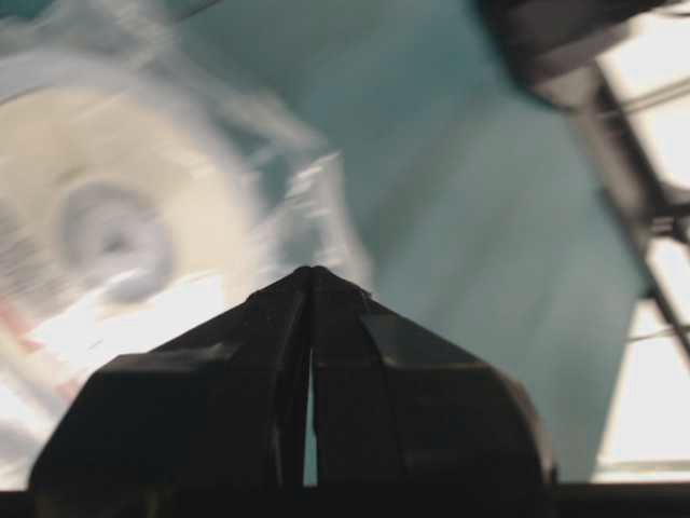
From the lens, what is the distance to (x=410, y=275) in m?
0.452

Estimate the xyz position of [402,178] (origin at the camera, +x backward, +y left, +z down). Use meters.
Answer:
(-0.471, -0.048, -0.052)

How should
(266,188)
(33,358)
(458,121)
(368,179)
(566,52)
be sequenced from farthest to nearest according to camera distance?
(566,52) → (458,121) → (368,179) → (266,188) → (33,358)

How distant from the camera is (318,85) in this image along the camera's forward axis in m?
0.428

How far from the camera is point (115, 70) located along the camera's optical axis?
1.069 feet

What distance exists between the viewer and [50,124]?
0.935ft

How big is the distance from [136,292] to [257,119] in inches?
5.33

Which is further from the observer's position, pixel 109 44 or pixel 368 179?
pixel 368 179

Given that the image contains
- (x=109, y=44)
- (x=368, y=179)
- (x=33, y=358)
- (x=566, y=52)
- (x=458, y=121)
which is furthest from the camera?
(x=566, y=52)

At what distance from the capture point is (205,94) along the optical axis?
362 millimetres

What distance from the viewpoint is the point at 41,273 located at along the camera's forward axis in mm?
265

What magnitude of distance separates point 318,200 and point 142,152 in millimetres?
117

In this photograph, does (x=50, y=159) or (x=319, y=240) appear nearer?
(x=50, y=159)

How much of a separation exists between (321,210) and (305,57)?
0.099m

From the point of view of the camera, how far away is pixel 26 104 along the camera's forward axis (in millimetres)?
280

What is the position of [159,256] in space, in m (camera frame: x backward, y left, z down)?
(-0.306, 0.077, 0.001)

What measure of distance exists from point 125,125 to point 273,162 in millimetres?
92

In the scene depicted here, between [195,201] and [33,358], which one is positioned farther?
[195,201]

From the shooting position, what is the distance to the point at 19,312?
255 mm

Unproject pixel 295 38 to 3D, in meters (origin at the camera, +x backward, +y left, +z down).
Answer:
(-0.423, 0.023, -0.134)

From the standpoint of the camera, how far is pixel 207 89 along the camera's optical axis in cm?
36.5

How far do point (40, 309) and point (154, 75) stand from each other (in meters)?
0.140

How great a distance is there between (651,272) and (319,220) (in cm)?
51.2
